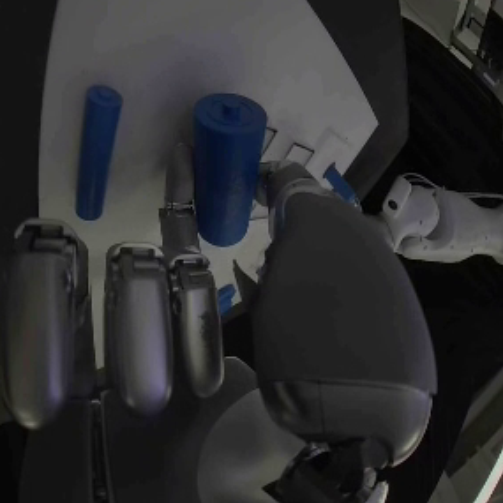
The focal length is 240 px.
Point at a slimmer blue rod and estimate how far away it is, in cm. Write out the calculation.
Location: (97, 150)
Opposite edges: (91, 218), (105, 85)
Apparent span = √((105 - 91)² + (218 - 85)²) = 134 px
Real span ≈ 4.9 cm
Distance from the camera = focal length · real span / apparent span = 240 · 4.9 / 134 = 8.8 cm
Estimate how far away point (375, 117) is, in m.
0.283
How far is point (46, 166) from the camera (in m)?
0.088
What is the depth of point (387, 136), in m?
0.391
